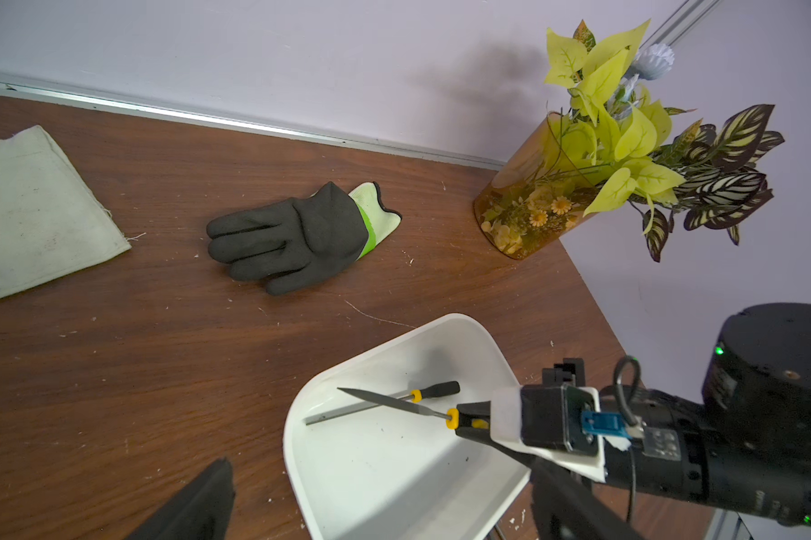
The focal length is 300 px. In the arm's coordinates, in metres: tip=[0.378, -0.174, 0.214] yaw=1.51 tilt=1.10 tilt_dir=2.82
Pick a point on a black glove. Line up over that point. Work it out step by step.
Black glove: at (294, 239)
Going straight down, the gripper lands at: (267, 488)
Gap right in the image ≈ -0.017 m, ignoring height (the point only appears right of the landing spot because of the viewpoint)
Gap up in the image ≈ 0.215 m
Image right, in the arm's axes = (cos(yaw), sin(yaw)) = (cos(1.51), sin(1.51)) = (0.061, 0.998)
Image up, in the arm's axes = (-sin(yaw), cos(yaw)) = (-0.998, 0.061)
Move = gap right * image right + gap up * image up = -0.017 * (0.061, 0.998) + 0.215 * (-0.998, 0.061) = (-0.216, -0.004) m
Target = tip + move = (0.378, -0.174) + (-0.216, -0.004) = (0.162, -0.178) m
Length of the move = sqrt((-0.216)^2 + (-0.004)^2) = 0.216 m
Lined up already (within 0.02 m)? 0.216 >= 0.02, so no
